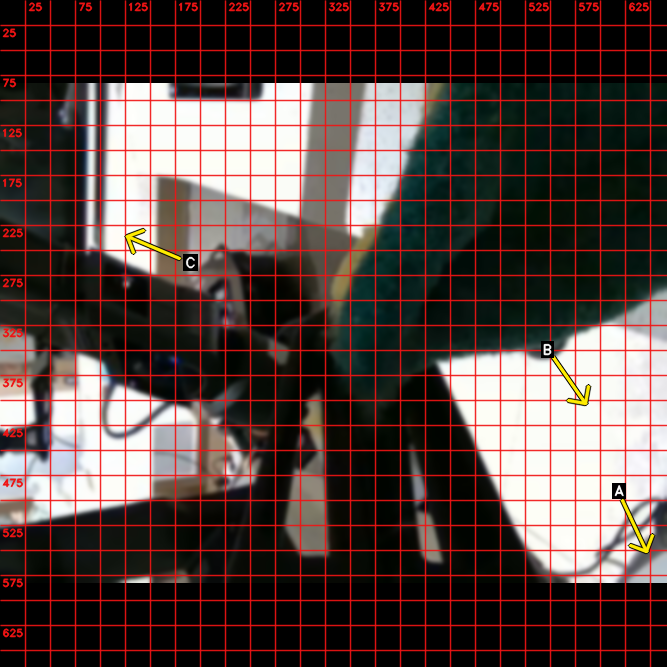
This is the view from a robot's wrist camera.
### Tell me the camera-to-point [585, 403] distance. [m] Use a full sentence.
Looking through the camera, point [585, 403] is about 1.49 m away.

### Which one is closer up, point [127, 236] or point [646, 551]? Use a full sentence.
Looking at point [127, 236] and point [646, 551], what sits nearer the lens is point [646, 551].

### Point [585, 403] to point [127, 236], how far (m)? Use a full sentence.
The estimated distance from point [127, 236] to point [585, 403] is 0.95 m.

